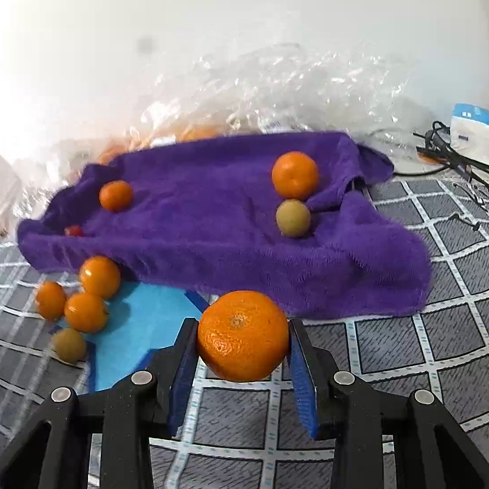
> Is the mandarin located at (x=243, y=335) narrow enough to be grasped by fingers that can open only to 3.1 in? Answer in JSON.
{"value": true}
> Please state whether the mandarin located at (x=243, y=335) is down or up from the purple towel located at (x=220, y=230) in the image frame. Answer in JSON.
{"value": "down"}
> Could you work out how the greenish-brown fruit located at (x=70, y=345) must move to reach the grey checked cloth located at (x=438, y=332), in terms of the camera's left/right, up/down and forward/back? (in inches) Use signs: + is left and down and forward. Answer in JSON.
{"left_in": -9.1, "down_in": -0.7, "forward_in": -1.2}
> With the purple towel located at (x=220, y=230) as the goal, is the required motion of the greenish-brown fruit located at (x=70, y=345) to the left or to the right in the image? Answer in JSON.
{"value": "right"}
